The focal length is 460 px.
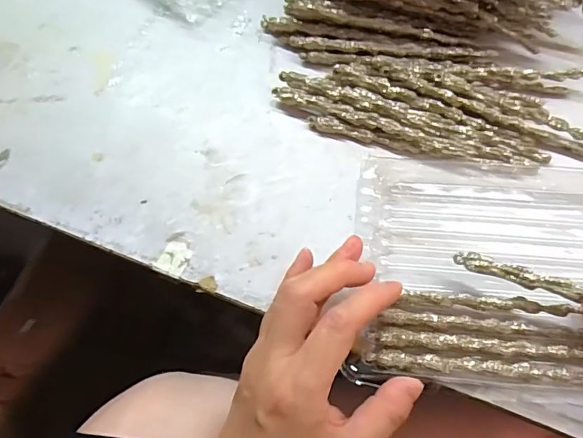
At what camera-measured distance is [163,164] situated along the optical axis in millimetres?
358

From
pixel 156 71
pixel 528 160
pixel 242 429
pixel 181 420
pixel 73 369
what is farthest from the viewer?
pixel 73 369

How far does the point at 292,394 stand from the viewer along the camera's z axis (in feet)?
0.77

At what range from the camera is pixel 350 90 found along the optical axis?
338mm

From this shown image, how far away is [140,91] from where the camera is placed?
15.27 inches

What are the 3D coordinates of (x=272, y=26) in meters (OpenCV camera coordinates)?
(-0.015, -0.161, 0.384)

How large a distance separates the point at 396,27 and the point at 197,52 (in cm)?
16.5

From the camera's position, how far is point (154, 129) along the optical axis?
0.37m

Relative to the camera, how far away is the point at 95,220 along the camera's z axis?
0.34 meters

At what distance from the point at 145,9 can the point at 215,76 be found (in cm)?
10.3

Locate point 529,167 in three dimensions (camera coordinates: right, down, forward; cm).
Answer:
(16.7, -3.6, 30.4)

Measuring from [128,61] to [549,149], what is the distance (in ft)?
1.12

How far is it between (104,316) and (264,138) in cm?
45.4

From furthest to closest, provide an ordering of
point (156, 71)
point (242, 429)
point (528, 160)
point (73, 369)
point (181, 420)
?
point (73, 369) > point (156, 71) > point (181, 420) > point (528, 160) > point (242, 429)

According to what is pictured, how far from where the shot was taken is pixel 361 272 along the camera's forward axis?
267 mm

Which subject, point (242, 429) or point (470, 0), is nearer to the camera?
point (242, 429)

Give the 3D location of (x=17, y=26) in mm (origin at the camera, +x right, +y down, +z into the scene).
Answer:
(-239, -171, 436)

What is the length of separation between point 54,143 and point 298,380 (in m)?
0.27

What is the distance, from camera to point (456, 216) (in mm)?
308

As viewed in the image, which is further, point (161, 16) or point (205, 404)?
point (161, 16)

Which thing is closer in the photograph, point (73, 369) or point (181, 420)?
point (181, 420)

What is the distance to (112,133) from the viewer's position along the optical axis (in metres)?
0.38

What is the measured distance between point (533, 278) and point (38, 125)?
38.0 centimetres
